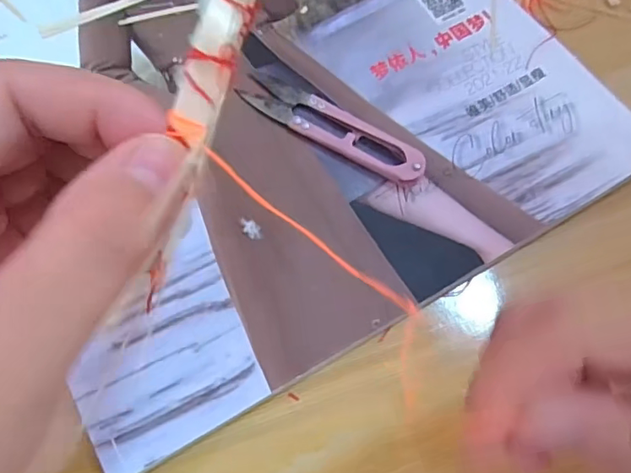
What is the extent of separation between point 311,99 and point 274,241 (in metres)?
0.08

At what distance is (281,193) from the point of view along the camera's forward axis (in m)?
0.26

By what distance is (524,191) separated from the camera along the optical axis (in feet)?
0.85

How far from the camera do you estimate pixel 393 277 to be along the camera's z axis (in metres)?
0.24

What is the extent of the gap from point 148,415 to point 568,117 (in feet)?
0.78

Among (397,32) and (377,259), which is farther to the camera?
(397,32)

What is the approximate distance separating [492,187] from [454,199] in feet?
0.06

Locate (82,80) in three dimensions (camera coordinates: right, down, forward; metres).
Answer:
(-0.051, -0.034, 0.120)

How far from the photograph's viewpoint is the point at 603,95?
0.904ft

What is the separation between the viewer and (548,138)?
270 millimetres

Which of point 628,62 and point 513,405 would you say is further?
point 628,62

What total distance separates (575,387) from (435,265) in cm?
12.1

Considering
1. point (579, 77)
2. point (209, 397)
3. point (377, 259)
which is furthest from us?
point (579, 77)

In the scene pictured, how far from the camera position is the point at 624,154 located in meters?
0.26

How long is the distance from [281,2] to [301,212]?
12.9 cm

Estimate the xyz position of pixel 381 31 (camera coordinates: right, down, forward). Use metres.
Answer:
(0.036, -0.111, 0.298)

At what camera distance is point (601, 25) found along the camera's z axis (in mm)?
307

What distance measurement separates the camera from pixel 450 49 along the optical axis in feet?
0.96

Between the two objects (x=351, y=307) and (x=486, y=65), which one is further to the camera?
(x=486, y=65)

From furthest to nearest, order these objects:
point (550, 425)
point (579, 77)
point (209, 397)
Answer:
point (579, 77) → point (209, 397) → point (550, 425)

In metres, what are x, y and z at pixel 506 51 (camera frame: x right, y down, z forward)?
(0.101, -0.098, 0.291)

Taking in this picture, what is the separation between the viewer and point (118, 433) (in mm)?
212

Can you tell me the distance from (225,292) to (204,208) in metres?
0.04
